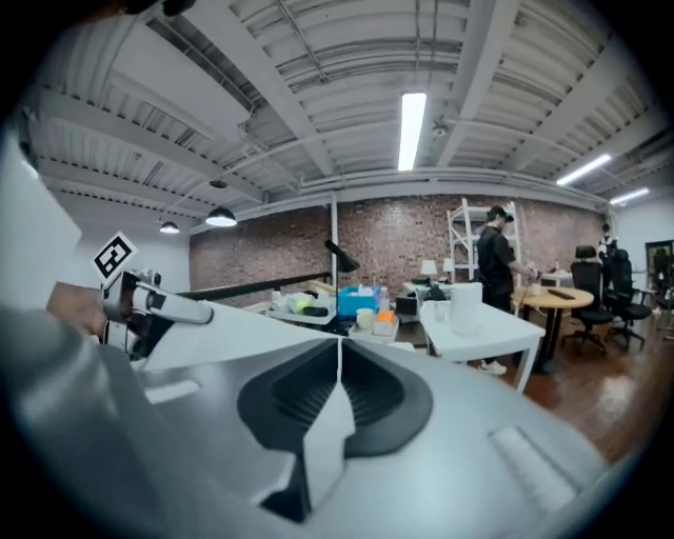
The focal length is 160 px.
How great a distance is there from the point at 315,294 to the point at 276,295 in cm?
30.7

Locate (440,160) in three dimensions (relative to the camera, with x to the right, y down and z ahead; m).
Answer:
(1.534, -1.530, 1.901)

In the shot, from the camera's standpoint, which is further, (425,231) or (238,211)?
(238,211)

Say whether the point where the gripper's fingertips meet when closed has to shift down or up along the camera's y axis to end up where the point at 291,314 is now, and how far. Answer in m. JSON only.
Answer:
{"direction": "down", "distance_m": 0.224}

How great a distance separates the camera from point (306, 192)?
3.14m

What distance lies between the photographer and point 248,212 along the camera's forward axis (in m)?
3.51

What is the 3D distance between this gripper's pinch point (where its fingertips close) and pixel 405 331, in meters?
0.80

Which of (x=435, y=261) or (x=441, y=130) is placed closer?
(x=441, y=130)

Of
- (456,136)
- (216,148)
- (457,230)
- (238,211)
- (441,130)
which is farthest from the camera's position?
(238,211)

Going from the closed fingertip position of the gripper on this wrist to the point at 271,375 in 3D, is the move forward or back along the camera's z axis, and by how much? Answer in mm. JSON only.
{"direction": "back", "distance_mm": 46}

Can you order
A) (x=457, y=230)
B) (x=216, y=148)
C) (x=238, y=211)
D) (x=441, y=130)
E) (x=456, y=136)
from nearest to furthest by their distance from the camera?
(x=441, y=130) → (x=456, y=136) → (x=216, y=148) → (x=457, y=230) → (x=238, y=211)

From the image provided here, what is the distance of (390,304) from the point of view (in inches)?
40.98

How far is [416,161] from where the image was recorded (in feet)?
8.09

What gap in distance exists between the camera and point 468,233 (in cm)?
183.6

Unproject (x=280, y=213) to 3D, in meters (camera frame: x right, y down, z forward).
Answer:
(-1.343, -1.132, 3.457)

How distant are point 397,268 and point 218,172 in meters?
3.69

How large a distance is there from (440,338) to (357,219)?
8.625 feet

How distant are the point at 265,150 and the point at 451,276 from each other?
11.713ft

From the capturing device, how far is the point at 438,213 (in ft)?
8.33

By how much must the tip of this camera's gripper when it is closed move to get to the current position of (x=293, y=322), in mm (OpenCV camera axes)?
(-246, 285, 725)

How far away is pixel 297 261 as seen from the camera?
3.29m

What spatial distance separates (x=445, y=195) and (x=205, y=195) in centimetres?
548.1

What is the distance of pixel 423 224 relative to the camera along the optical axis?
2.61 metres

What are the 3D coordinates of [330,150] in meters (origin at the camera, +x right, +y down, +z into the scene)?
(-0.142, -1.842, 2.286)

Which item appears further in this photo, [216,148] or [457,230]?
[457,230]

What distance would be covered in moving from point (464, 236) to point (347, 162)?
2508 millimetres

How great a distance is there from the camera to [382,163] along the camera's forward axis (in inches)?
103.77
